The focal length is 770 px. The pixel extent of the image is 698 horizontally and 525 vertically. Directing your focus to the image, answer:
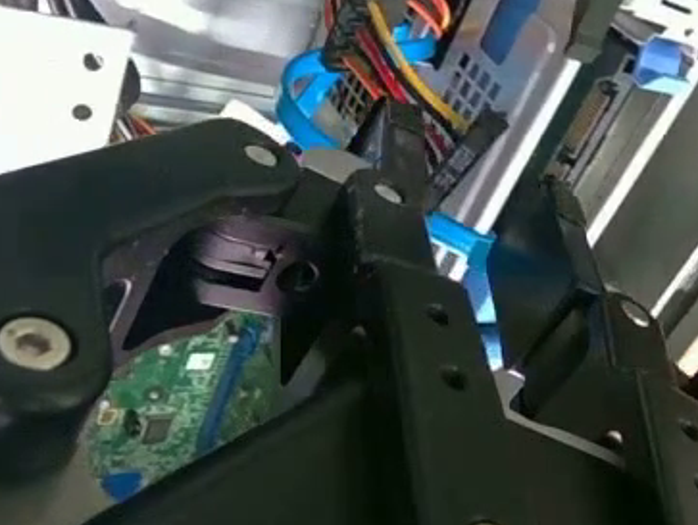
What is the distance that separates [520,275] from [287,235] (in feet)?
0.162

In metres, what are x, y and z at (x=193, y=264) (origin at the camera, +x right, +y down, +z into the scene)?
(-0.022, 0.000, 0.109)

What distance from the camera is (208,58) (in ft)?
1.052

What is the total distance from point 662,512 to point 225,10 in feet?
0.910

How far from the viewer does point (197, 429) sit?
45.4cm

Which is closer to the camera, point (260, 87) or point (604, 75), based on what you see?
point (604, 75)

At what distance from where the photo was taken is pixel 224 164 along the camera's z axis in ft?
0.351

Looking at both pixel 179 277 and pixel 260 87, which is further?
pixel 260 87

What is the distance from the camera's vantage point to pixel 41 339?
69 mm

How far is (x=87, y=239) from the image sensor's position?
8.2cm

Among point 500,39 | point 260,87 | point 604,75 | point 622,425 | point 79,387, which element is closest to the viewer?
point 79,387

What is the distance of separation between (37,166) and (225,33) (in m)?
0.243

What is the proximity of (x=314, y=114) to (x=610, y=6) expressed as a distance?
0.459 feet

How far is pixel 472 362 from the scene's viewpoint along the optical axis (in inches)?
3.34

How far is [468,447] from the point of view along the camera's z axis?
7.3cm

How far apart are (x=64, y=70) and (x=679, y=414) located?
0.111m

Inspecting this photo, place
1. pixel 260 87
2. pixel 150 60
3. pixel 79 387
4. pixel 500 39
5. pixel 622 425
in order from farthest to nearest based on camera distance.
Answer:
pixel 260 87, pixel 150 60, pixel 500 39, pixel 622 425, pixel 79 387

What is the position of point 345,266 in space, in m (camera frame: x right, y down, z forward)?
(0.000, 0.000, 0.109)

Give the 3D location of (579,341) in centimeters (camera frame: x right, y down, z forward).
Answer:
(3.6, 1.2, 11.9)

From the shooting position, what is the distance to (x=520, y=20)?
21.7 centimetres

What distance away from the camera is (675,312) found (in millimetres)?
262

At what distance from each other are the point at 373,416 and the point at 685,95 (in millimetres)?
173

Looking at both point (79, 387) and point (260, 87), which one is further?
point (260, 87)
